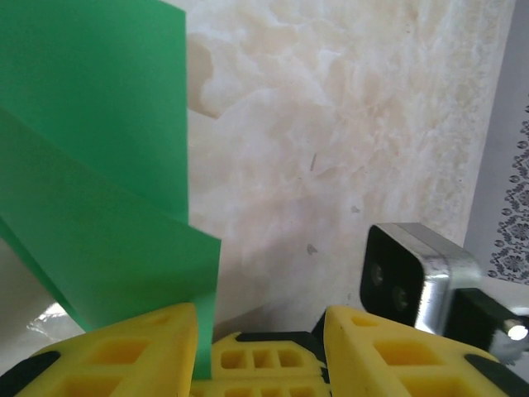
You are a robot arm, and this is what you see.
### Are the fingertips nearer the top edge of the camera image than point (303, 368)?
Yes

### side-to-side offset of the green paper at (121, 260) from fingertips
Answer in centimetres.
Left: 3.5 cm

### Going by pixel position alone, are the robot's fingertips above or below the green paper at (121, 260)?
Below

